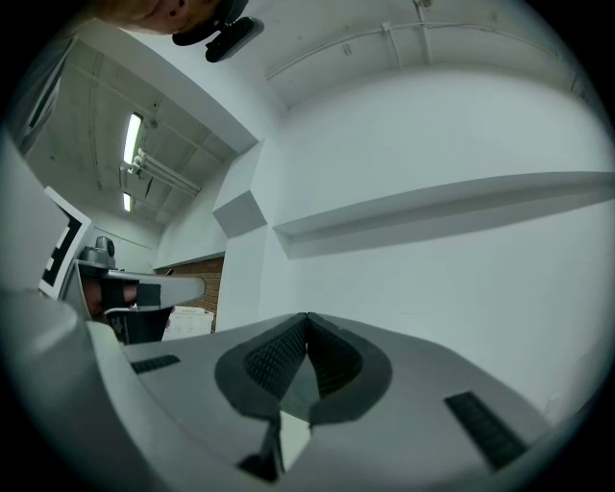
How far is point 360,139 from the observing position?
25.23 inches

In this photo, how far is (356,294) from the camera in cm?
58.4

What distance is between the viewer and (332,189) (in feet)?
2.05

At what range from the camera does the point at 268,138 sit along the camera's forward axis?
849 mm

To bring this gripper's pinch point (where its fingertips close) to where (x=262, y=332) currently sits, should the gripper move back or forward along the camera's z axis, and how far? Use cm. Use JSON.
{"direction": "back", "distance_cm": 2.9}

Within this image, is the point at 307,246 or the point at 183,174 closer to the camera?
the point at 307,246

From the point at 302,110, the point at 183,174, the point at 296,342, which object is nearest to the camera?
the point at 296,342

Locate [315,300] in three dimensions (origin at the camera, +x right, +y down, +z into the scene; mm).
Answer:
(42, 264, 666)

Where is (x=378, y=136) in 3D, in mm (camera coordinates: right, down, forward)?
(361, -548, 592)

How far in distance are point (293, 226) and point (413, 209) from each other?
580 millimetres

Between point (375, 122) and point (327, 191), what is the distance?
0.54 metres

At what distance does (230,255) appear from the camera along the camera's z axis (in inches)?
32.73

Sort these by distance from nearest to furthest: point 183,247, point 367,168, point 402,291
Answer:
1. point 402,291
2. point 367,168
3. point 183,247

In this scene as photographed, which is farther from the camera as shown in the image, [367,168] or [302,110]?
[302,110]

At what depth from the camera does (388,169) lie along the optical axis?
51.4cm

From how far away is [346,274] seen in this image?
63.4 cm

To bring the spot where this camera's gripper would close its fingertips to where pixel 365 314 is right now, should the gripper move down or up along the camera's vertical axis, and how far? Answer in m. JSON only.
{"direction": "down", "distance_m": 0.232}

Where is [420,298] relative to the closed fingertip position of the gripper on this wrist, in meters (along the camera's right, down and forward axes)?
(0.438, 0.150, 0.344)

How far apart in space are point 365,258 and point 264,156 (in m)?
0.81

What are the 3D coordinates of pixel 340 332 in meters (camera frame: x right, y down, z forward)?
(0.020, 0.052, 0.077)

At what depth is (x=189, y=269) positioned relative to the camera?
159.7 cm

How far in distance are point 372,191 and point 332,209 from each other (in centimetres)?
17.7

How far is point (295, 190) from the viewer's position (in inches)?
29.47

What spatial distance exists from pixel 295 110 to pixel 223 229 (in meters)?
1.44

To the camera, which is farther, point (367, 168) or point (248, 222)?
point (248, 222)

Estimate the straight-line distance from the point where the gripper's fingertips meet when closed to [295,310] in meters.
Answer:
0.66

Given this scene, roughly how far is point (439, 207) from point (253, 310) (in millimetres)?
950
